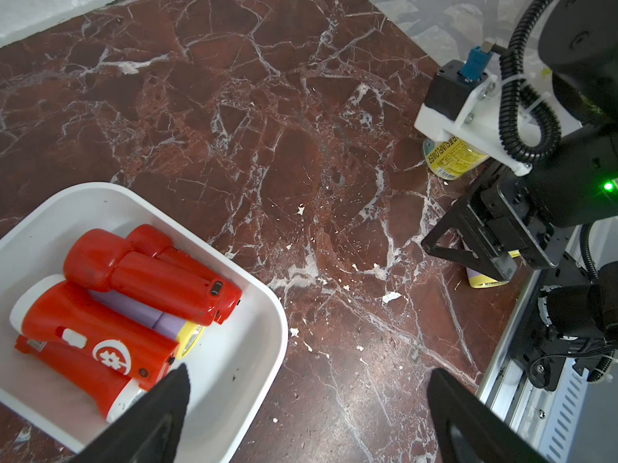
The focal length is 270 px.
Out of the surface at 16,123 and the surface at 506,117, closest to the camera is the surface at 506,117.
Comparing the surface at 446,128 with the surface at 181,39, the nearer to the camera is the surface at 446,128.
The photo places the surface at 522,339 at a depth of 365 millimeters.
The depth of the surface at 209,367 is 279 millimeters.
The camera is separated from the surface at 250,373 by 280 millimeters.
